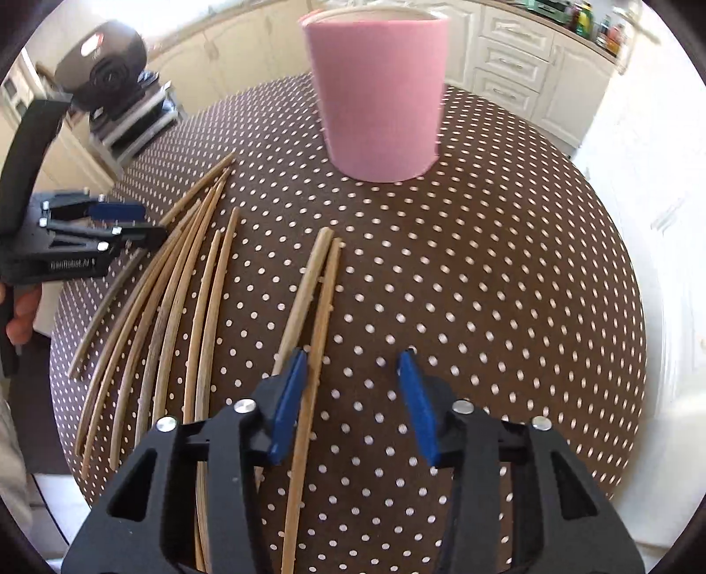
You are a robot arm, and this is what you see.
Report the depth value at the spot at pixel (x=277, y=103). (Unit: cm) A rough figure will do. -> 22 cm
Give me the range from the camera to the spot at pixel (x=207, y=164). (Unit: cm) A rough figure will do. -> 19 cm
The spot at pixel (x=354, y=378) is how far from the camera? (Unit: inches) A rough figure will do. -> 5 in
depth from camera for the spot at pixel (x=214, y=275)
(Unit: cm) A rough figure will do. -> 15 cm
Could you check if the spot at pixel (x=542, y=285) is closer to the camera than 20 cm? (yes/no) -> yes
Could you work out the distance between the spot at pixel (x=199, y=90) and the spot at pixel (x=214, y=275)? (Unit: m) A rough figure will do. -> 1.60 m
